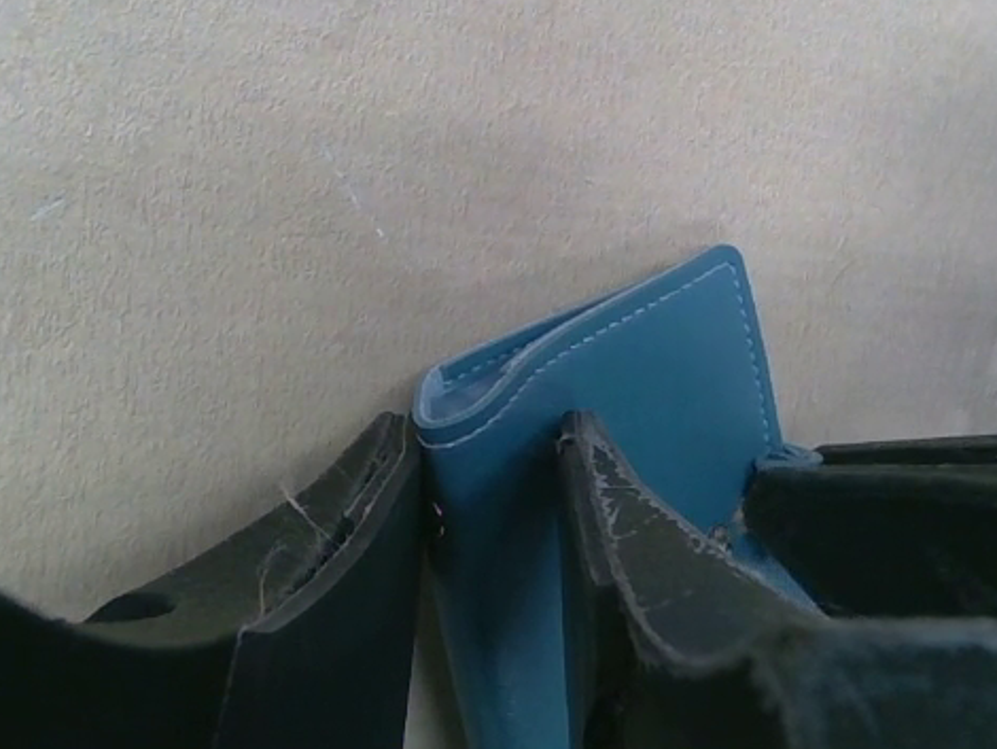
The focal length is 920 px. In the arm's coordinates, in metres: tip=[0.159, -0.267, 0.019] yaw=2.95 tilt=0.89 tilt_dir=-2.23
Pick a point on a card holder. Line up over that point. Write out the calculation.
Card holder: pixel (667, 378)
Where the gripper would land: (490, 434)
Offset right in the picture ≈ 0.034 m
Offset up in the picture ≈ 0.007 m
Picture right, in the arm's axes = (cos(yaw), sin(yaw)) = (cos(2.95), sin(2.95)) = (-0.982, 0.190)
Picture up, in the arm's axes = (-sin(yaw), cos(yaw)) = (-0.190, -0.982)
Move = offset right × picture right + offset up × picture up = 0.034 × (-0.982, 0.190) + 0.007 × (-0.190, -0.982) = (-0.035, 0.000) m
Target = tip + move = (0.159, -0.267) + (-0.035, 0.000) = (0.124, -0.267) m
Length of the move = √((-0.035)² + 0.000²) = 0.035 m
Lined up before moving (within 0.02 m)? 0.035 ≥ 0.02, so no
